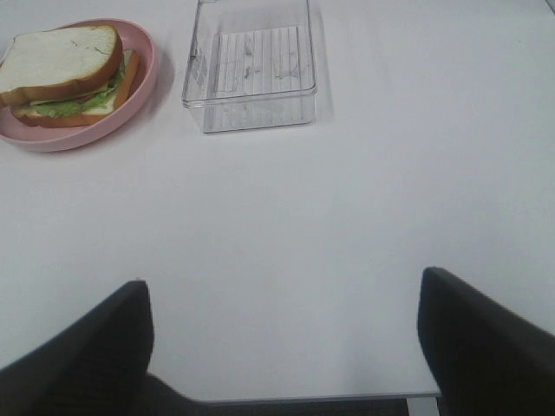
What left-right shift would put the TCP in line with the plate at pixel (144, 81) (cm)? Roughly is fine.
14 centimetres left, more or less.
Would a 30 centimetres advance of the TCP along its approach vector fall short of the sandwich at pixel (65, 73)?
Yes
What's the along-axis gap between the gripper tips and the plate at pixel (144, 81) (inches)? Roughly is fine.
15 inches or so.
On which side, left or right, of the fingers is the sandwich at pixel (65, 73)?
The sandwich at pixel (65, 73)? left.
